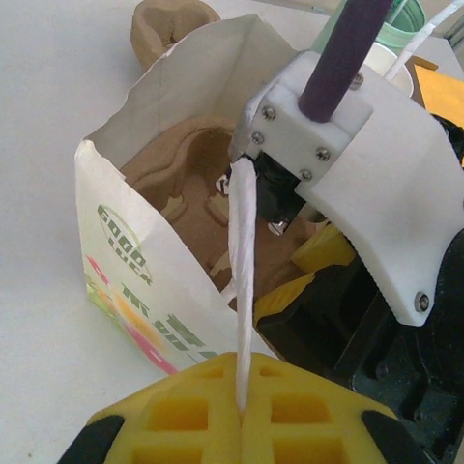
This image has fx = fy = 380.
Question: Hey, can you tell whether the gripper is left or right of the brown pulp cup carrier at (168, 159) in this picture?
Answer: Right

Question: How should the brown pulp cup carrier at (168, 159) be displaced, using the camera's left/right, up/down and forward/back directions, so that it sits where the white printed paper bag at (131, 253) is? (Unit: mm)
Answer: Left by 6 millimeters / down by 46 millimeters / back by 46 millimeters

